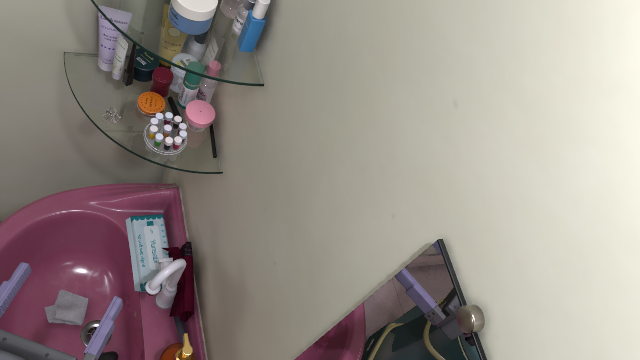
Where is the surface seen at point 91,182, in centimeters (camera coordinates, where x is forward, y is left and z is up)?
(144.9, 54.7, -0.6)

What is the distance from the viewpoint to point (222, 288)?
1.07 meters

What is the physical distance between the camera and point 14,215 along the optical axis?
4.028ft

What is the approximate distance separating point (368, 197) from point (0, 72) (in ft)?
2.60

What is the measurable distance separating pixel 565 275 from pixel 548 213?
0.137 ft

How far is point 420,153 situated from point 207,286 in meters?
0.73

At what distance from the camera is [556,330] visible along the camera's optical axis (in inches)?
15.69

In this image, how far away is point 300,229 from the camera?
2.509ft

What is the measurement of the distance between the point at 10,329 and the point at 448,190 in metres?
1.09

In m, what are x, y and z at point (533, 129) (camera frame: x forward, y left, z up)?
(0.413, -0.146, 0.034)

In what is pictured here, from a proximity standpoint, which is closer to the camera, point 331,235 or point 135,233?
point 331,235

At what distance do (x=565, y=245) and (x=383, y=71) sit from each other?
0.26m

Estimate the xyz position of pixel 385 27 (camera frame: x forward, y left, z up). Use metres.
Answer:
(0.578, -0.063, 0.146)

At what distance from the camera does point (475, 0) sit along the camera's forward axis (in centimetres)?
46.3

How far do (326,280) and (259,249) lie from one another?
0.726 feet

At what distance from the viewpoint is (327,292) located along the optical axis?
0.70 meters

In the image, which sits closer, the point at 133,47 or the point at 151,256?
the point at 133,47

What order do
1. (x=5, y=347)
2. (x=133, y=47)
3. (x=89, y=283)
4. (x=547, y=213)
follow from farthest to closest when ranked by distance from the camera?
(x=89, y=283) > (x=133, y=47) > (x=5, y=347) > (x=547, y=213)

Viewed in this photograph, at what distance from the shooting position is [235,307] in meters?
1.01

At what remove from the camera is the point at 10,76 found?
108.2 cm

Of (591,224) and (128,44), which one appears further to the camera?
(128,44)

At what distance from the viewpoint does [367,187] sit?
61.4 cm

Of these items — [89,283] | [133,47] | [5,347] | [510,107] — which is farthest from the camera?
[89,283]
